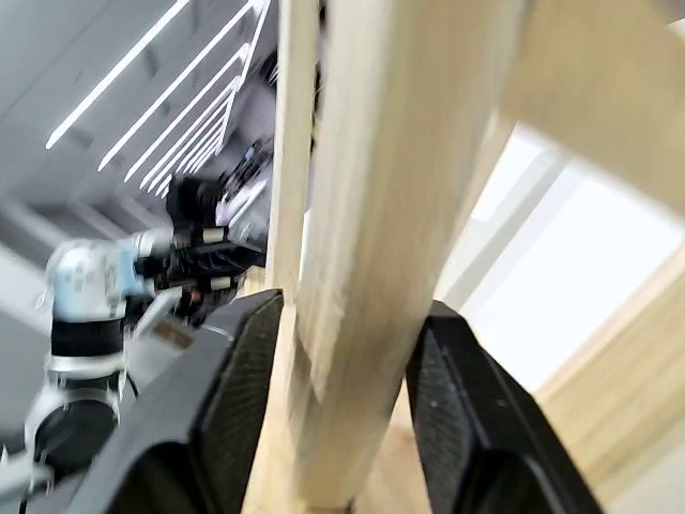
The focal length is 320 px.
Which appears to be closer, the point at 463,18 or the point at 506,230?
the point at 463,18

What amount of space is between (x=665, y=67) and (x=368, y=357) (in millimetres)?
106

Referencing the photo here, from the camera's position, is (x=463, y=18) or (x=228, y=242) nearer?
(x=463, y=18)

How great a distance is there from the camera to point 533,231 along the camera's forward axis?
0.823 ft

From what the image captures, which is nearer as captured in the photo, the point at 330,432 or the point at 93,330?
the point at 330,432

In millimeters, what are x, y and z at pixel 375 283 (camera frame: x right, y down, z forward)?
(7, 2, 66)

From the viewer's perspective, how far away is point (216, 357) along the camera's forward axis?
61 millimetres

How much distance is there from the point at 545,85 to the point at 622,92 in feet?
0.084

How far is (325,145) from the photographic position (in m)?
0.066

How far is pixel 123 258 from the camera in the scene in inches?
11.72

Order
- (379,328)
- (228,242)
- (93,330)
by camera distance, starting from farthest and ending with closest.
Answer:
(93,330), (228,242), (379,328)

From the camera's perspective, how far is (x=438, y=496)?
63 mm

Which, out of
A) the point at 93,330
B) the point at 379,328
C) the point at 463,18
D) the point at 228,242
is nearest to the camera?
the point at 463,18

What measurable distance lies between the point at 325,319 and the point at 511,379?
0.038m

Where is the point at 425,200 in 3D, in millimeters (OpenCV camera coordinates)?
(16, -14, 62)

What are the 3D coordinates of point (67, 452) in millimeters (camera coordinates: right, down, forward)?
(-263, 170, 308)

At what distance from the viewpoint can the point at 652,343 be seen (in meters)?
0.145

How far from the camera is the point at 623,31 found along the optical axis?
2.90 inches

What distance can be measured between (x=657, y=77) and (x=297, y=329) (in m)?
0.116

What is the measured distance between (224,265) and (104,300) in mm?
163

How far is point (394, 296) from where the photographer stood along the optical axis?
68 mm

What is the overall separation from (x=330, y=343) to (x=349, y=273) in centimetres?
1.8

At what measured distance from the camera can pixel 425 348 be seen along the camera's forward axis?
72 mm
